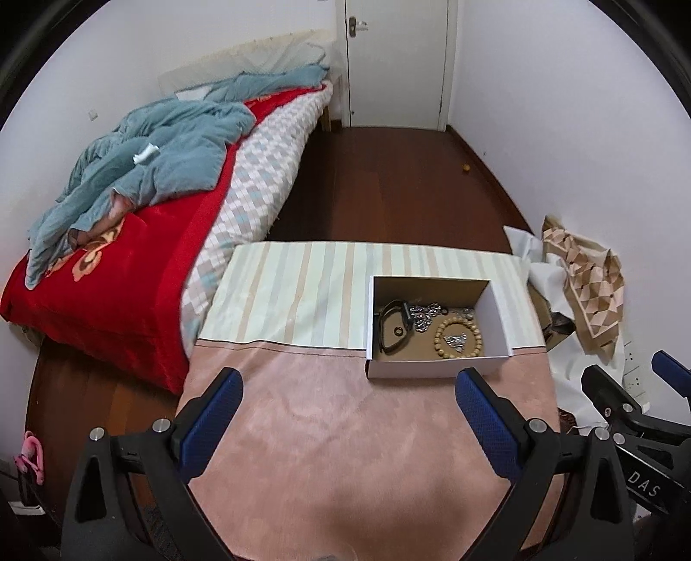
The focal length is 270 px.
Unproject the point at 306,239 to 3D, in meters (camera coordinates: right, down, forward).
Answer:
(-0.183, -0.239, 1.159)

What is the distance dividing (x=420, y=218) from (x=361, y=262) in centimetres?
90.0

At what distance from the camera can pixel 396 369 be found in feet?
1.003

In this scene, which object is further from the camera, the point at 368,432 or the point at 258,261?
the point at 258,261

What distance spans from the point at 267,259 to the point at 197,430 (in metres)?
0.434

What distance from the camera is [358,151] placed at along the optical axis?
1.702 m

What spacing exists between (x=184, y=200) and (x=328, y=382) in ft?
1.793

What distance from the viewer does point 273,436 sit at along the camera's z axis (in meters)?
0.297

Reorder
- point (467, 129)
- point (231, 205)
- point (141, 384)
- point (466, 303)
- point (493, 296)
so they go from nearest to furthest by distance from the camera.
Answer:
point (493, 296) → point (466, 303) → point (231, 205) → point (141, 384) → point (467, 129)

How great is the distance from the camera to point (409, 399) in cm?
32.4

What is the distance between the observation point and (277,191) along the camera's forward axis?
635 millimetres

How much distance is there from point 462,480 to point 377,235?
1.041 metres

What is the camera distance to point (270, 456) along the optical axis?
28.1cm

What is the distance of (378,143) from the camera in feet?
5.827

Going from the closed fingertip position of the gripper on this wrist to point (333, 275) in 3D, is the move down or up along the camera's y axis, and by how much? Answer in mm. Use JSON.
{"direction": "up", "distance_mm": 64}

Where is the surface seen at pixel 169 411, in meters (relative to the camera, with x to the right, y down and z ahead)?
(-0.615, 0.409, 0.699)

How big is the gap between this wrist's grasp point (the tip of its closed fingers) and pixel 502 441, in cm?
8.3

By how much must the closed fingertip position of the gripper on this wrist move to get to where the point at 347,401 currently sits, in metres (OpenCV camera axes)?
(0.001, 0.107, 0.197)

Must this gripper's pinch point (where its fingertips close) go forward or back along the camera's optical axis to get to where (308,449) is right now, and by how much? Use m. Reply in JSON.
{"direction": "forward", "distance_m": 0.159}

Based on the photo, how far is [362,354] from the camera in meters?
0.366

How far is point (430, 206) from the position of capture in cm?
129.7

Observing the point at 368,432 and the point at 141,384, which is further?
the point at 141,384

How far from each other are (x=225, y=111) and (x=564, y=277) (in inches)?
53.23

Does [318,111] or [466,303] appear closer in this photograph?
[466,303]

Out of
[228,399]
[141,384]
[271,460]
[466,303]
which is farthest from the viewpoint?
[141,384]

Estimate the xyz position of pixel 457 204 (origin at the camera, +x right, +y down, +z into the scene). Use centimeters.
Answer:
(60.4, -48.5, 130.9)

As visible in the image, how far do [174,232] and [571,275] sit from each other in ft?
3.866
